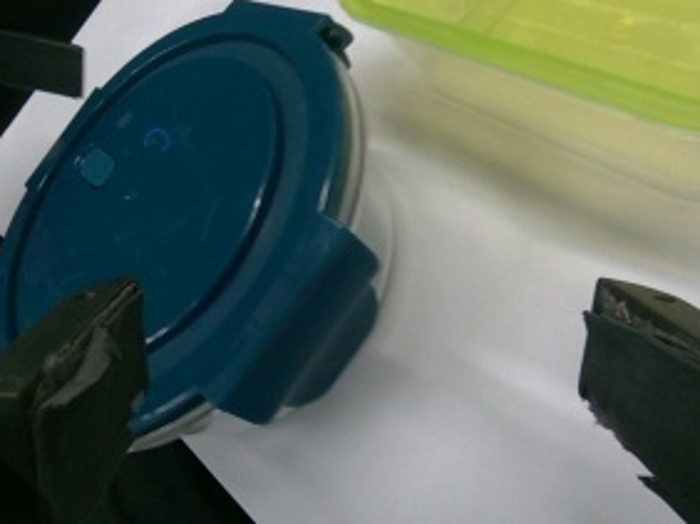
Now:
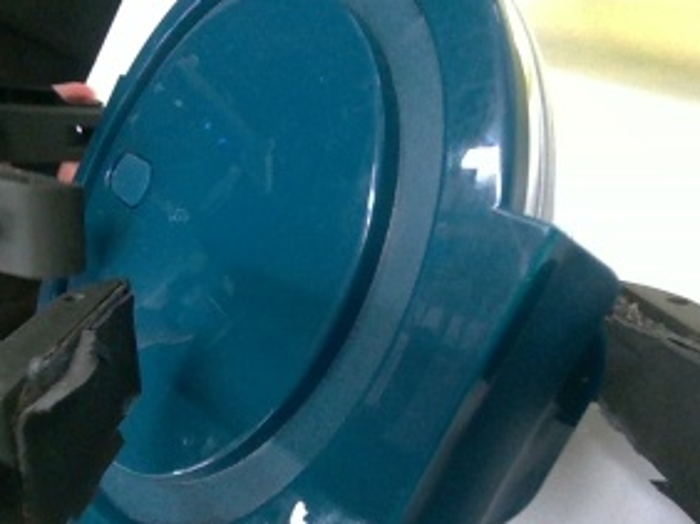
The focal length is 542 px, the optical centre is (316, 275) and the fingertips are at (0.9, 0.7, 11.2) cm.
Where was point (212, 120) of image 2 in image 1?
[164, 135]
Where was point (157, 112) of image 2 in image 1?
[123, 122]
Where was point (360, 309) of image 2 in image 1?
[240, 266]
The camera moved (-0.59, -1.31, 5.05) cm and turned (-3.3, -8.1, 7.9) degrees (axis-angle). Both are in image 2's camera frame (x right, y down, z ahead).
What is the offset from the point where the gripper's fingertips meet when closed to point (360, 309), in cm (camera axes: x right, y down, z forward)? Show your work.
Match in image 1: (240, 266)
Lens distortion: small
Corrected for the turn = (240, 266) rotated by (3.3, 8.1, -7.9) degrees = (314, 240)
Shift in y = 240 − 309 = -69 px
Pixels from centre = 240 − 275 = -35 px
Depth = (focal length × move down − pixels from centre × move ahead) / shift = (542 × (-1.31) − (-35) × 5.05) / (-69) = (-710.02 − (-176.75)) / (-69) = -533.27 / (-69) = 7.7 cm
Right of the camera = (x − centre x) × depth / focal length = (360 − 316) × 7.7 / 542 = 0.6 cm
Down from the camera = (y − centre y) × depth / focal length = (309 − 275) × 7.7 / 542 = 0.5 cm
Offset = (right, down, depth) − fingertips = (0.6, 0.5, 7.7) − (0.9, 0.7, 11.2) = (-0.3, -0.2, -3.5) cm
Would the fingertips close on that exact spot? maybe
